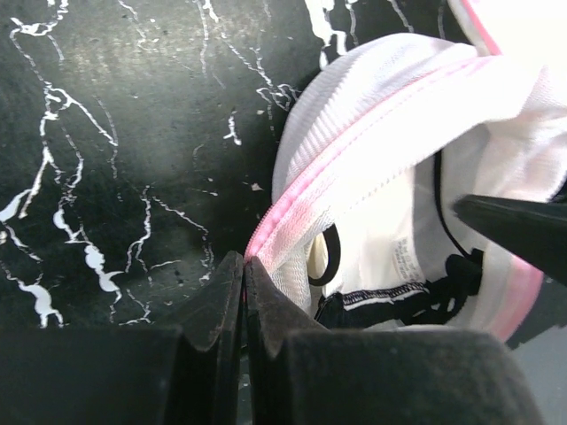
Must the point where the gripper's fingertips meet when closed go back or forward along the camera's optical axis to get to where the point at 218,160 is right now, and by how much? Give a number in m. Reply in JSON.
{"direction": "forward", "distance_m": 0.064}

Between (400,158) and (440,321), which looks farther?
(440,321)

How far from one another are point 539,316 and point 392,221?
238 mm

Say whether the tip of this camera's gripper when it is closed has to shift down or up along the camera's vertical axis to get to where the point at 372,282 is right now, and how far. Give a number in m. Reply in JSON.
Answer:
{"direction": "down", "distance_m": 0.020}

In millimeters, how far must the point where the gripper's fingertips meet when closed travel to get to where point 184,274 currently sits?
82

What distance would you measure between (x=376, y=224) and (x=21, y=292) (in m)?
0.19

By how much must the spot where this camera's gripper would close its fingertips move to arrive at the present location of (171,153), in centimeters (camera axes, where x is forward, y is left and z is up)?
(5.2, 4.4, 5.1)

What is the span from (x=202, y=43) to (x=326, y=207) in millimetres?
120

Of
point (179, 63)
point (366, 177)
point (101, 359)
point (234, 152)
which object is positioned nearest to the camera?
point (101, 359)

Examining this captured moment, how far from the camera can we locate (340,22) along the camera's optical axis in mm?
227

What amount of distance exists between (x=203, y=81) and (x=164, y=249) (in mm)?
94

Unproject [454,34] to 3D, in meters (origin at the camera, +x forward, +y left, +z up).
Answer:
(0.263, -0.113, 0.118)

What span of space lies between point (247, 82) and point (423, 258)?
0.15 m

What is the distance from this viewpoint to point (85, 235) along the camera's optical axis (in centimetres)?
19.0

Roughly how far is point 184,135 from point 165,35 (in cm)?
5.0

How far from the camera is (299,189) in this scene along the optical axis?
135mm

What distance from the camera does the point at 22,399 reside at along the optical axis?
0.03 meters

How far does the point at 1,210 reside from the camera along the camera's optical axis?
0.562 feet

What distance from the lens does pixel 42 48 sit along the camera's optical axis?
166 millimetres

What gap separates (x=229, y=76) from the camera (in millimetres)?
206

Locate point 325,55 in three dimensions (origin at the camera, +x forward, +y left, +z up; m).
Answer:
(0.227, -0.024, 0.092)

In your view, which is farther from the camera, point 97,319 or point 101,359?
point 97,319

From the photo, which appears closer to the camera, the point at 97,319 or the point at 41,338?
the point at 41,338

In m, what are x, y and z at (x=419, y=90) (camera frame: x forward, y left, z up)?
(0.142, -0.048, 0.044)

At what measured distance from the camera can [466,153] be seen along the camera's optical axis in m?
0.22

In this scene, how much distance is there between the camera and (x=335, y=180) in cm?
13.5

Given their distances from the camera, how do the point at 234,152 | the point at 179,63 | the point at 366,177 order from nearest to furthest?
the point at 366,177, the point at 179,63, the point at 234,152
